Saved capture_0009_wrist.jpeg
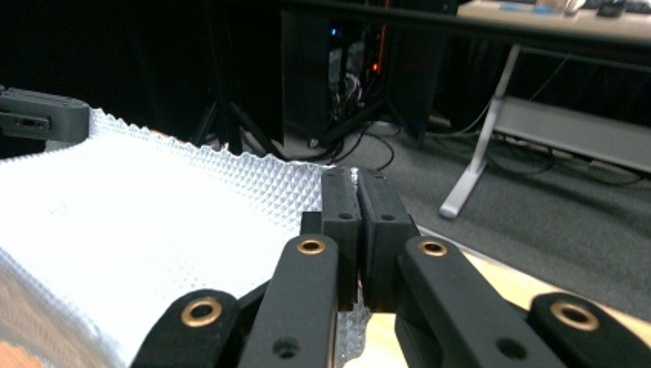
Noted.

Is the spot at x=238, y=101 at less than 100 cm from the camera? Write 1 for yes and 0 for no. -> 0
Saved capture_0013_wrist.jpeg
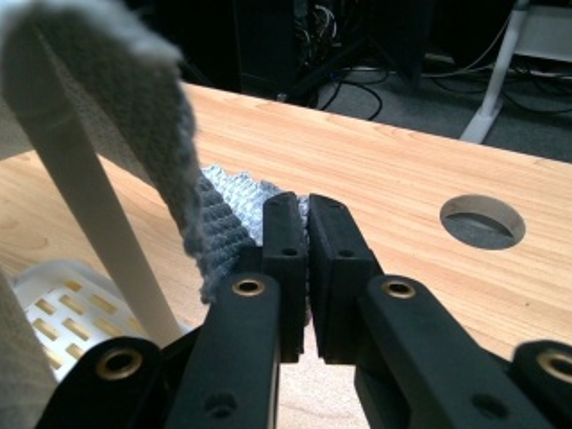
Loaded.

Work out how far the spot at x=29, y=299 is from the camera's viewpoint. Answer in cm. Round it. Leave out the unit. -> 22
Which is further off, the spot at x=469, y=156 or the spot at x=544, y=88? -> spot at x=544, y=88
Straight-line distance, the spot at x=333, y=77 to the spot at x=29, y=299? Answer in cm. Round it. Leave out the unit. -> 172
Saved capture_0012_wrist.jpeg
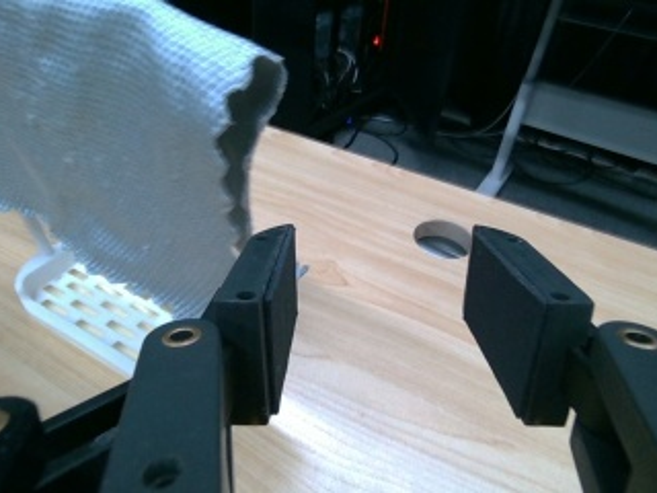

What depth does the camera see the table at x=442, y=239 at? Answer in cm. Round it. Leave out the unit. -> 37
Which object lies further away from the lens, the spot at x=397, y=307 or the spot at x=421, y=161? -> spot at x=421, y=161
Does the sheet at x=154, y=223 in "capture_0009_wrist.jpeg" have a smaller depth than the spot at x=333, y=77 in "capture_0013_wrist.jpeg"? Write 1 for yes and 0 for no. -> 1
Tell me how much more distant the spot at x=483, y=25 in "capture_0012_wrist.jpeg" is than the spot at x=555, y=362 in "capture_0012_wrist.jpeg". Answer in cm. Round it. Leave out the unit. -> 163
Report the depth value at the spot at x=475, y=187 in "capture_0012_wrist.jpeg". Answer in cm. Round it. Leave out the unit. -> 158
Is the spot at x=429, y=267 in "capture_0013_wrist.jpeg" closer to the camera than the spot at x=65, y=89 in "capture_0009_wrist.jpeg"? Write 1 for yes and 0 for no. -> 1
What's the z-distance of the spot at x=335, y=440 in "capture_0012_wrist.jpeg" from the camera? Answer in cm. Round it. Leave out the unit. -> 23
